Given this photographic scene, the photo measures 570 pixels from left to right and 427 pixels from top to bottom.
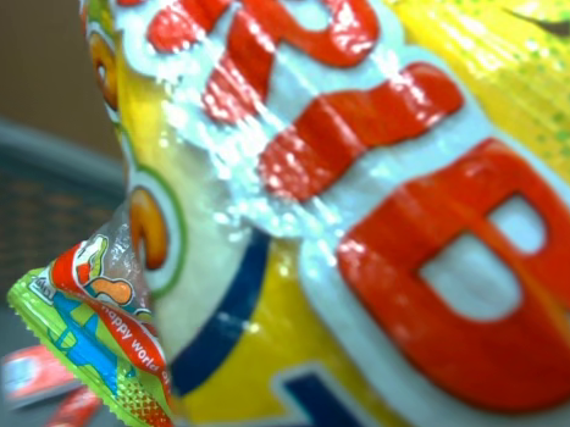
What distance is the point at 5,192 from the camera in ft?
1.09

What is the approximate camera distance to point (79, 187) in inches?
12.30

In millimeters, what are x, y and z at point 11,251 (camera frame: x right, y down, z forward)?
(-274, 38, 389)

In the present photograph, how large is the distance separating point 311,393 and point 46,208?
1.164ft

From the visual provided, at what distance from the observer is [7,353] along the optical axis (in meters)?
0.41

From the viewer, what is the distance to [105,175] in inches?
11.77

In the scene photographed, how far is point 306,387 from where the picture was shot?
53mm

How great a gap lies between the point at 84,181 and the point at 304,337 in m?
0.30

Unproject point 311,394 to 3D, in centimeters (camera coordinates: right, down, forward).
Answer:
(0.4, 2.4, 5.3)

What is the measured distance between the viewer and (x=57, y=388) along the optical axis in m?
0.39

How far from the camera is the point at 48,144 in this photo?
0.29 meters

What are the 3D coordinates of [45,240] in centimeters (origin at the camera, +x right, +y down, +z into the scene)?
(-22.6, 2.6, 36.9)

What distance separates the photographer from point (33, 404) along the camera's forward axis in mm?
387

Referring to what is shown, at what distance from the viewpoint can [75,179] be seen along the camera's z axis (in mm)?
308
